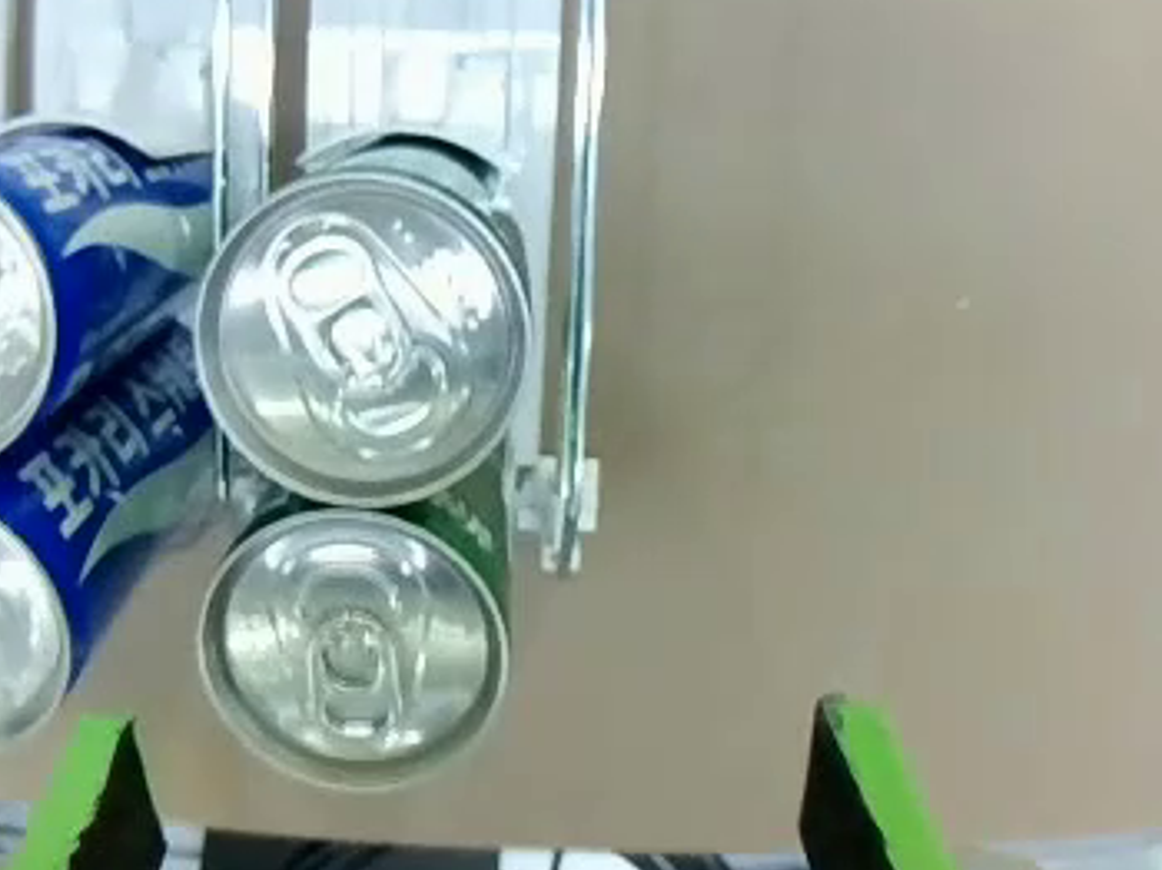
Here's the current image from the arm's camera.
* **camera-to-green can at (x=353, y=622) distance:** 190 millimetres
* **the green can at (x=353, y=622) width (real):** 51 millimetres
